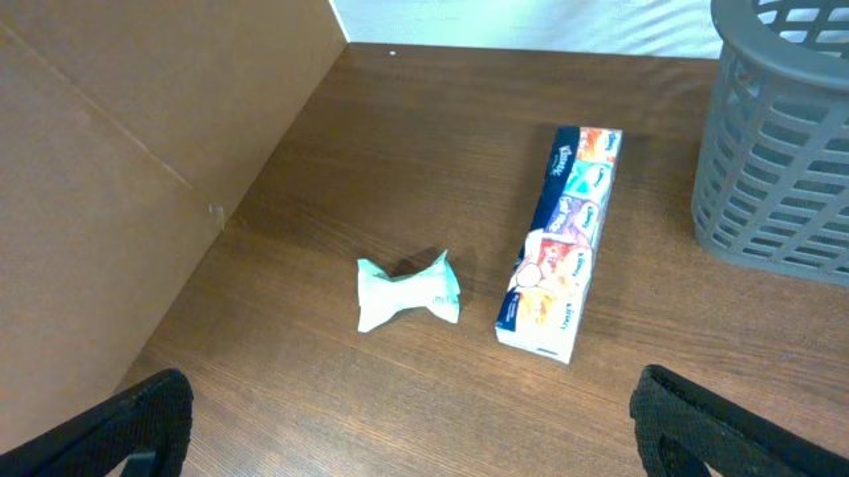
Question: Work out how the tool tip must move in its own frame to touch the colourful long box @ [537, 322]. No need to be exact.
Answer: right: 0.11 m; down: 0.18 m; forward: 0.26 m

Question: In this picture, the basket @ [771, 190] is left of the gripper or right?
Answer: right

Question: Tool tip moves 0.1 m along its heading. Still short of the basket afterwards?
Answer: yes

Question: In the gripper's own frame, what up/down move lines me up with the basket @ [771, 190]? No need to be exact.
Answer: down: 0.03 m

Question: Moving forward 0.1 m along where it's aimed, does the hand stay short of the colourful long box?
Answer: yes

